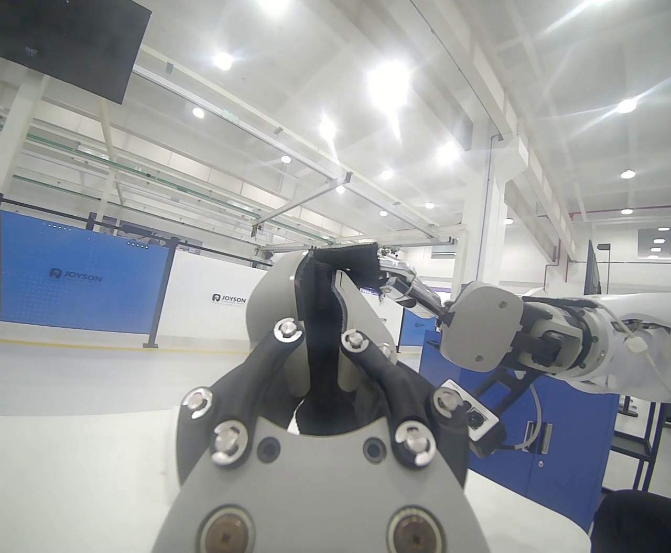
depth to the spot at pixel [454, 152]: 14.9 feet
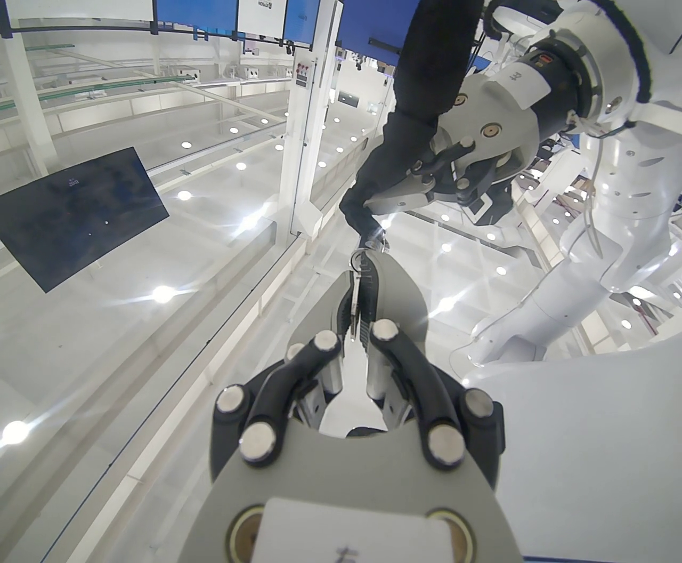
depth to the spot at pixel [226, 307]: 13.8 feet
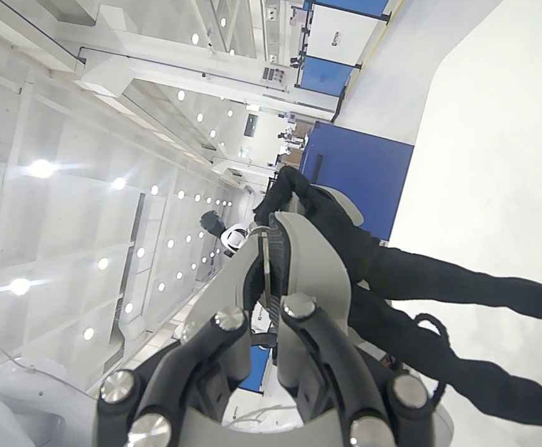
depth to the spot at pixel [196, 289]: 20.3 feet
